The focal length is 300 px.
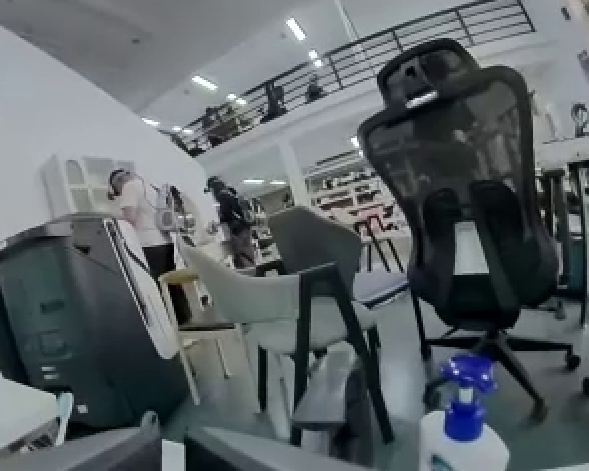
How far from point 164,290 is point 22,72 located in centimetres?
289.1

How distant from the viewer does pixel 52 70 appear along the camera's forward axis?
95.29 inches

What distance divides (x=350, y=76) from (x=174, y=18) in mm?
3438

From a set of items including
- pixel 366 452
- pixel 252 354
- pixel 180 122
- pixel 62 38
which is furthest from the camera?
pixel 180 122

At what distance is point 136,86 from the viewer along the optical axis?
6.009 m

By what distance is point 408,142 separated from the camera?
962 mm

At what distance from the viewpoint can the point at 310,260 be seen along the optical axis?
1.179m

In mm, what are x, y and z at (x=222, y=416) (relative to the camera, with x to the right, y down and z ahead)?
(-270, 795, 1167)

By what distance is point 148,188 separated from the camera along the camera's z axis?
2174 millimetres

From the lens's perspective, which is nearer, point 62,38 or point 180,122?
point 62,38

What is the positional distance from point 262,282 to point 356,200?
197.20 inches

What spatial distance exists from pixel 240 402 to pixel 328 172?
201.34 inches

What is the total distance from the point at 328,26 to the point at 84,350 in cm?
676.3

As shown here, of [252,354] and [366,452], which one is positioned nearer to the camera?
[366,452]

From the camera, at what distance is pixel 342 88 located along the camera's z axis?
5.513 m

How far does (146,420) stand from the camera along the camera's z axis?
0.998 metres

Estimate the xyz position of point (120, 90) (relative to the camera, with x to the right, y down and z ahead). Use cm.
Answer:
(-364.6, -350.0, 590.1)

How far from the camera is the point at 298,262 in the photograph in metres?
1.238

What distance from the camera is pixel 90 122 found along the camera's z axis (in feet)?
9.003

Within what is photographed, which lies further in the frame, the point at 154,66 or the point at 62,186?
the point at 154,66

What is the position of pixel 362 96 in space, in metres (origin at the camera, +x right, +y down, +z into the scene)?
(1.262, -2.383, 5.430)

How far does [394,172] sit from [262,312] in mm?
621

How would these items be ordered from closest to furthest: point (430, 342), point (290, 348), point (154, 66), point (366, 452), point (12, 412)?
1. point (366, 452)
2. point (12, 412)
3. point (290, 348)
4. point (430, 342)
5. point (154, 66)
